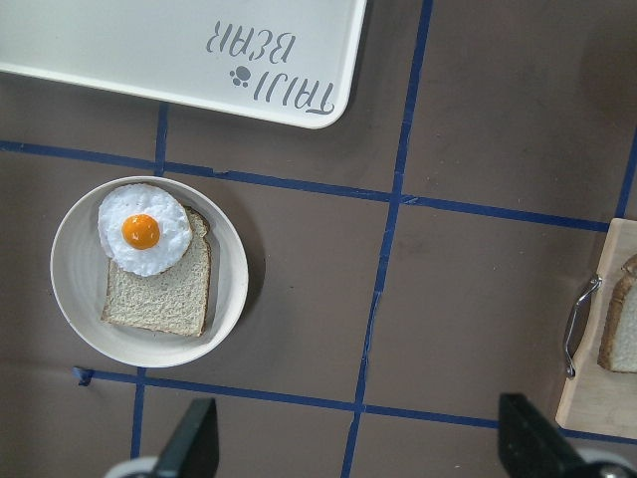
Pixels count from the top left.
Pulling the bread at pixel <166, 301> toward the side edge of the photo it's farthest from: right or left? Right.
Was the camera aimed too far right to have the egg at pixel <144, 231> centred? Yes.
Which side edge of the image is the bread at pixel <166, 301> not close to, left or right? Right.
Is the egg at pixel <144, 231> in the direction the gripper goes when it moves left in the camera image? Yes.
